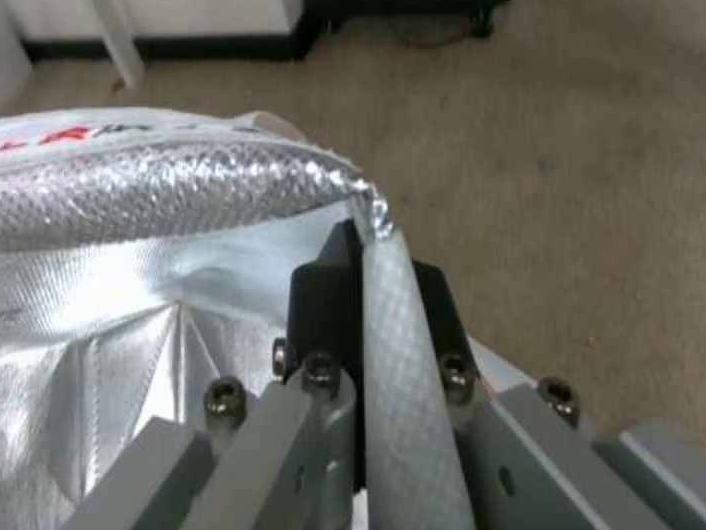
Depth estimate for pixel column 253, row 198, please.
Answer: 0.124m.
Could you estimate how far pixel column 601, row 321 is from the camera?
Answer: 0.567m.
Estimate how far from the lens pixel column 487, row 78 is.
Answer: 0.848m.
